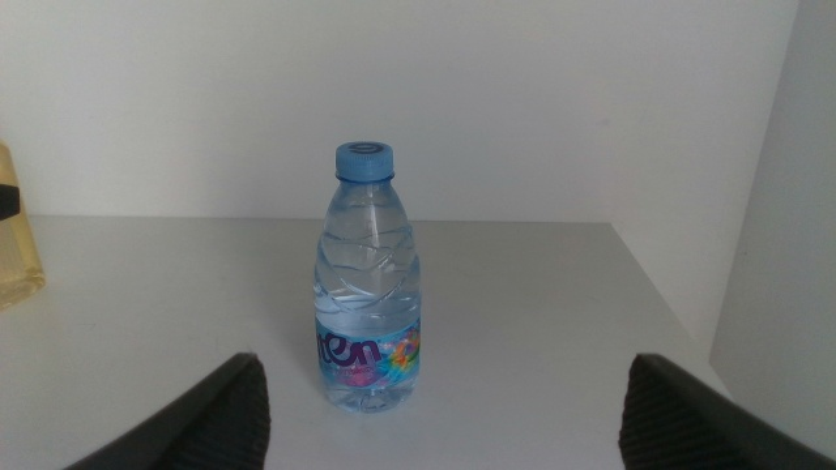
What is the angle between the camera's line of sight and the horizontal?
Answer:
25°.
